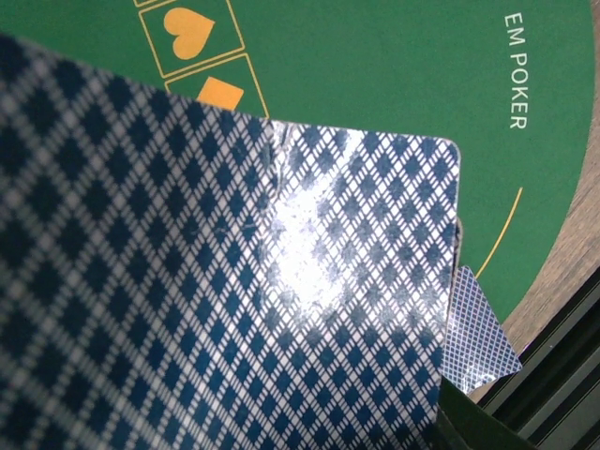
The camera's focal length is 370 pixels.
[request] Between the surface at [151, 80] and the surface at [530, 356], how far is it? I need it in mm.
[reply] Approximately 331 millimetres.
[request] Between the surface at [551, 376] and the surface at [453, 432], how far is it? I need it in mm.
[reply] Approximately 277 millimetres.
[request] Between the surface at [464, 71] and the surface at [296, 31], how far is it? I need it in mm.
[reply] Approximately 109 millimetres.
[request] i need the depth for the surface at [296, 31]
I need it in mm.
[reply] Around 228 millimetres.
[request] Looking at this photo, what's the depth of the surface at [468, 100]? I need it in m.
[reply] 0.234 metres.
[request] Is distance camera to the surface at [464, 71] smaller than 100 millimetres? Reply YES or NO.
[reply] NO
